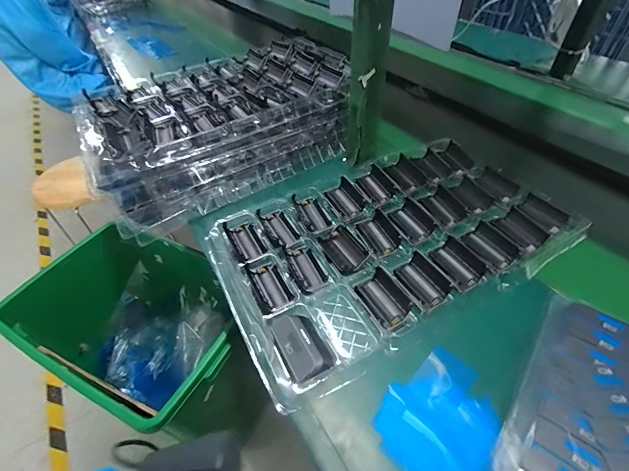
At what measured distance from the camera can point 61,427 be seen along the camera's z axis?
1.022 m

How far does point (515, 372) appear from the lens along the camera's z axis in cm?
34.5

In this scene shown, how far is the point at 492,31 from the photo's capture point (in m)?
1.341

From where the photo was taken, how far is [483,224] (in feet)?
1.581

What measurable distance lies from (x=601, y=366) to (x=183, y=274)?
88.5cm

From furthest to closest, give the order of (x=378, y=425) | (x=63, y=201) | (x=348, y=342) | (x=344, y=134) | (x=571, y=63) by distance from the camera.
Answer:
(x=63, y=201) → (x=571, y=63) → (x=344, y=134) → (x=348, y=342) → (x=378, y=425)

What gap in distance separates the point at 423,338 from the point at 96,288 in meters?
0.786

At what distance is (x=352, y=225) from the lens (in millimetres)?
508

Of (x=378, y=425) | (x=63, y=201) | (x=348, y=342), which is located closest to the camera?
(x=378, y=425)

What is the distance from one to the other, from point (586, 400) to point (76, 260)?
36.37 inches

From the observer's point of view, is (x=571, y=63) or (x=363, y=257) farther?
(x=571, y=63)

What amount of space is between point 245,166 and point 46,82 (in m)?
1.522

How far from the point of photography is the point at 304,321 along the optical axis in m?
0.390

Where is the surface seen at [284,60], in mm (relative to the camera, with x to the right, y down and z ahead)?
(-63, -374, 703)

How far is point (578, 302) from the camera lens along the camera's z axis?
15.37 inches

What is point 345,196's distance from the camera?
1.807ft

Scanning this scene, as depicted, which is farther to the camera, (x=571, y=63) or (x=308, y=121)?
(x=571, y=63)

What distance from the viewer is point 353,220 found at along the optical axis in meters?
0.516

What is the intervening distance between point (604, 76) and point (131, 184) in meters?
1.526

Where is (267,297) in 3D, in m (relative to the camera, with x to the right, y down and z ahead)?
(-0.061, 0.081, 0.429)

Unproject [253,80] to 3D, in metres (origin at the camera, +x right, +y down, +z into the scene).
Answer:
(-0.114, -0.289, 0.610)

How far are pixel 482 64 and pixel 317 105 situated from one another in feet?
2.470

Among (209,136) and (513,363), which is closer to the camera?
(513,363)
